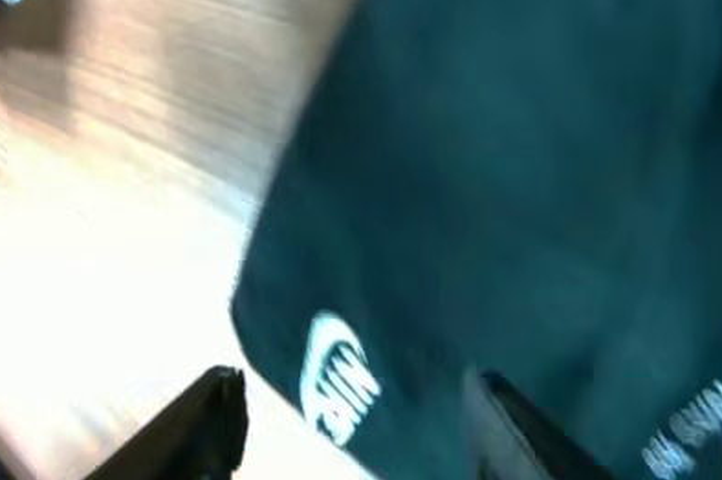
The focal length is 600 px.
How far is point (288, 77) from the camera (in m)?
0.20
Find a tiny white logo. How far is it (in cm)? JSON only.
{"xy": [336, 383], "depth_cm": 17.6}
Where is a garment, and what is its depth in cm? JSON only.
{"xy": [605, 200], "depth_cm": 13.8}
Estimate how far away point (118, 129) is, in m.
0.27
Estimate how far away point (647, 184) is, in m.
0.13
